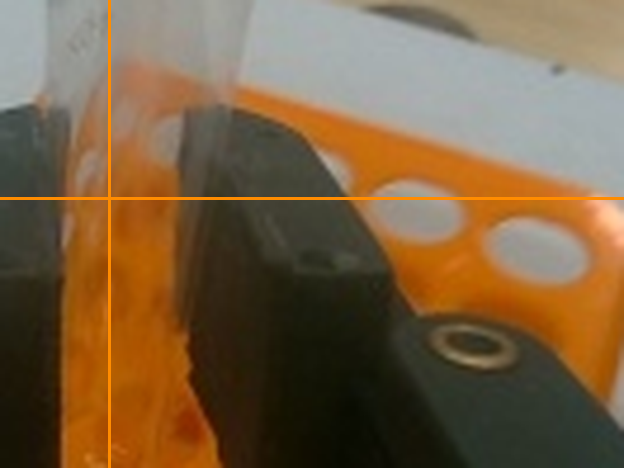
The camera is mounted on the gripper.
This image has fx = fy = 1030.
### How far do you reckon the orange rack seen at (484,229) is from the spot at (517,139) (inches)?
4 inches

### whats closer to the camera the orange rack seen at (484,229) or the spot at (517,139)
The orange rack seen at (484,229)

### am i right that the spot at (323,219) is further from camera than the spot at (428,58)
No

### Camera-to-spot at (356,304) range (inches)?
3 inches

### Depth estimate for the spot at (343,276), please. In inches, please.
3 inches

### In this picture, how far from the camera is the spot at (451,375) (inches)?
3 inches

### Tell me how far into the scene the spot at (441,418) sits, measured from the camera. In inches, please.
3 inches

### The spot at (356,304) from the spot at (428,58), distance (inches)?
10 inches

